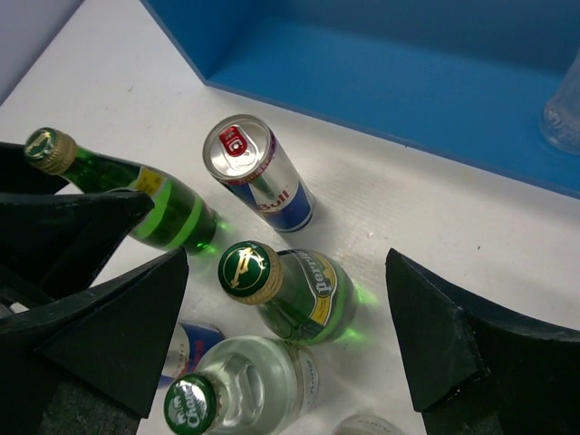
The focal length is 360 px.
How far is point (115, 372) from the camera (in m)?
0.093
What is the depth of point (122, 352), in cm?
9.7
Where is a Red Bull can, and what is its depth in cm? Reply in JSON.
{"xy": [258, 172], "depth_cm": 24.2}
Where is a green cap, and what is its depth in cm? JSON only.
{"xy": [189, 404], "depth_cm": 16.2}
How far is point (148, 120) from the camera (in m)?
0.462
